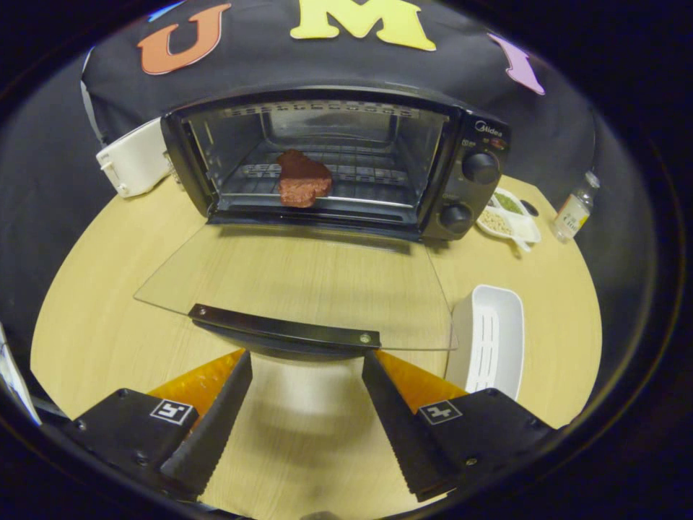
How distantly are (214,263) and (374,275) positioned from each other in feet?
0.615

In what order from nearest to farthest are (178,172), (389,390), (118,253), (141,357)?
1. (389,390)
2. (141,357)
3. (178,172)
4. (118,253)

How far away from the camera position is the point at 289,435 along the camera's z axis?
0.447 feet

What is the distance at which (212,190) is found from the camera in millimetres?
243

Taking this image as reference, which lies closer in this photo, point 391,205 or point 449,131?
point 449,131

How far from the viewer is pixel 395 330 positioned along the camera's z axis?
214mm

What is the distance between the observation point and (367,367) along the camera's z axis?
0.139 m

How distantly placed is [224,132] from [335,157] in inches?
7.26

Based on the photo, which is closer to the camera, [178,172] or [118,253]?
[178,172]

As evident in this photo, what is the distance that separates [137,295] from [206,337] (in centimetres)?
12.9

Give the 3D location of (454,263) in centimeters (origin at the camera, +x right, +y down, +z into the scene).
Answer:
(14.1, 0.4, 27.8)

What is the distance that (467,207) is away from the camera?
223 mm

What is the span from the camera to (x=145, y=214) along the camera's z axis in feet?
0.983

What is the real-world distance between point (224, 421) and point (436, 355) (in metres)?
0.196

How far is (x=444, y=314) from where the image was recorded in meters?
0.229

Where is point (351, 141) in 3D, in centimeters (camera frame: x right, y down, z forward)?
(1.9, -25.3, 38.4)

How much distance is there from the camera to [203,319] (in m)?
0.152

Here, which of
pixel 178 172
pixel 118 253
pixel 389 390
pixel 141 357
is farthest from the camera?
pixel 118 253

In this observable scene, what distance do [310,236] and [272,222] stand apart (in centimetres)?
5.1

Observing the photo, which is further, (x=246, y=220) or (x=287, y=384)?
(x=246, y=220)

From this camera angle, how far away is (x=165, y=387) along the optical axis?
70mm

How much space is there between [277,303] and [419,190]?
0.685 feet

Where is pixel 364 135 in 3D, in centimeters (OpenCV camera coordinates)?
(4.5, -27.0, 38.1)
